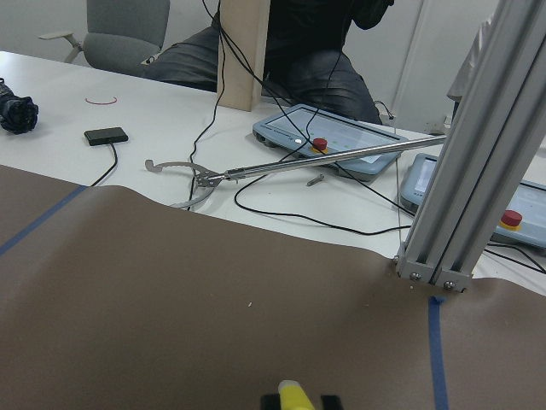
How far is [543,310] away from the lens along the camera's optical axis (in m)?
0.383

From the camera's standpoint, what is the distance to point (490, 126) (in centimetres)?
30.3

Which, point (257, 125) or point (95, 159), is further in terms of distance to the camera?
point (257, 125)

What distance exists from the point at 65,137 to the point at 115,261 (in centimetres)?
53.4

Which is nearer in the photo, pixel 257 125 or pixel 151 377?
pixel 151 377

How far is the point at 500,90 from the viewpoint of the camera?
0.292 meters

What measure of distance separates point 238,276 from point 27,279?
18.2cm

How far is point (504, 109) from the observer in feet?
0.966

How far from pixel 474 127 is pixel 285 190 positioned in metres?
0.437

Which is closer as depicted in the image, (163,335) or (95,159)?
(163,335)

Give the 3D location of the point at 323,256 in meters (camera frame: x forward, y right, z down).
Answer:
(0.412, 0.053, 0.052)

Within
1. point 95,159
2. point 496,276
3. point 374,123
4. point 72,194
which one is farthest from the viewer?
point 374,123

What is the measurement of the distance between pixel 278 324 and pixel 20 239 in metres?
0.262

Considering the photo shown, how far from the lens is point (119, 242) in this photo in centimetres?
39.4

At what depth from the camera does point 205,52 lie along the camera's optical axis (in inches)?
46.34

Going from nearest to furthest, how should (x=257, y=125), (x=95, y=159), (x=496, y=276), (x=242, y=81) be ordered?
1. (x=496, y=276)
2. (x=95, y=159)
3. (x=257, y=125)
4. (x=242, y=81)

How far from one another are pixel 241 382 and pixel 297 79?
1048 mm

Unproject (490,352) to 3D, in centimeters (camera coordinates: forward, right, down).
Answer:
(33.5, 18.5, 12.4)

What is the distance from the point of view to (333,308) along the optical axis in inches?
13.97

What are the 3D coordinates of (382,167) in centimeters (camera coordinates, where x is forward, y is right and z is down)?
(77.8, 21.6, -7.6)

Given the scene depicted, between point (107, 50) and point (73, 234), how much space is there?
1850 mm

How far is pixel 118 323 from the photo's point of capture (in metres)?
0.315

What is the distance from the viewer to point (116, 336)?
1.003 feet
